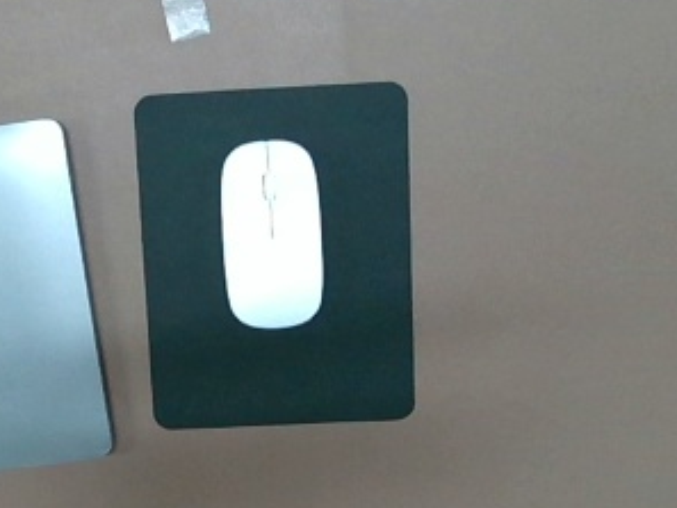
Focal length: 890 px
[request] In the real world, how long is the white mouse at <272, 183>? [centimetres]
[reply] 11.3cm
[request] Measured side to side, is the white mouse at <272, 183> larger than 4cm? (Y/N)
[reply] Y
